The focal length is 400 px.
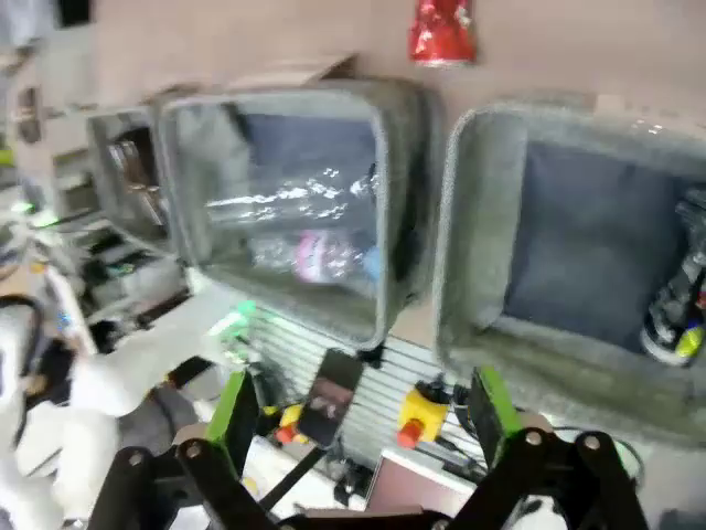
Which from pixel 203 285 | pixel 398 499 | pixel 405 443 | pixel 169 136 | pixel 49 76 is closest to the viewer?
pixel 169 136

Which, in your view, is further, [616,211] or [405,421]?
[405,421]

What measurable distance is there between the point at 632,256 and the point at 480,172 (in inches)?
5.67

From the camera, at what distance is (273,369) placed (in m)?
0.942

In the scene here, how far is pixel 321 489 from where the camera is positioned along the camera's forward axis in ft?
2.858

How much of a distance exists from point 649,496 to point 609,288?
0.495 meters

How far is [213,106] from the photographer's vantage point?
416 millimetres

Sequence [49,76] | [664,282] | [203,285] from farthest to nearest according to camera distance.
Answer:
[49,76], [203,285], [664,282]

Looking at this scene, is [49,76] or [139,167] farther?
[49,76]

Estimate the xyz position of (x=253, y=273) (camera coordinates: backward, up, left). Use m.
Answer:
(-0.488, -0.002, 0.126)

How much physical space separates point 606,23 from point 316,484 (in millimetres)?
1016

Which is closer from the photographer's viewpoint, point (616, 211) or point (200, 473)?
point (200, 473)

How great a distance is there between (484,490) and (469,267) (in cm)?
27.9

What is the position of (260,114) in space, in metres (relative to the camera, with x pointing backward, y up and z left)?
(-0.430, 0.184, 0.108)

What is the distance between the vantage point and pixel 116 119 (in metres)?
0.590

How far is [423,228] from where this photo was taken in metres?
0.372

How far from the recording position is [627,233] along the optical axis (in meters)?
0.258

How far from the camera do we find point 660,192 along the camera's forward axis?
0.229m

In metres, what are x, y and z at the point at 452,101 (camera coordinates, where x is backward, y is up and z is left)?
(-0.312, 0.147, -0.085)

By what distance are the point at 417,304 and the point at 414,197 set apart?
0.141 meters

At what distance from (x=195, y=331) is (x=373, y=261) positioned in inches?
21.98

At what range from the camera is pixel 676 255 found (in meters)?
0.237

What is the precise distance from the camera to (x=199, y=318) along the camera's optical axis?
2.719ft
